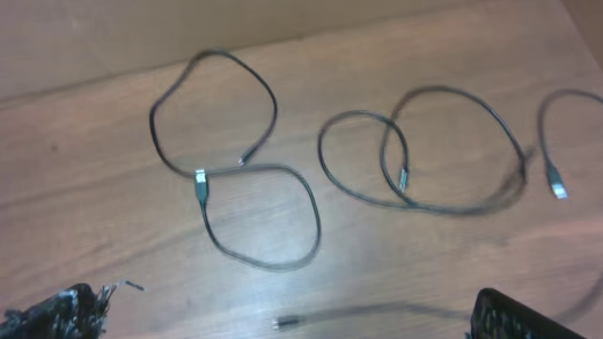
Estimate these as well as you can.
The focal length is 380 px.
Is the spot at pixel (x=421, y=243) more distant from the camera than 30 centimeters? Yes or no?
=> Yes
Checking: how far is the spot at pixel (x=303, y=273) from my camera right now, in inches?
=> 18.9 inches or so.
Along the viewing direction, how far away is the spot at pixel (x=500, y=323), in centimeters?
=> Somewhere near 8.3 centimeters.
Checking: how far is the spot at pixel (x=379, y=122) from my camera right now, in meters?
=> Its depth is about 0.551 meters.
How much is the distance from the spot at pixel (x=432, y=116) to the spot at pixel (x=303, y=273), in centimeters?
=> My estimate is 29.3 centimeters.
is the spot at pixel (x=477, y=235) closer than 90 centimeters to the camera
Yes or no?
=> Yes
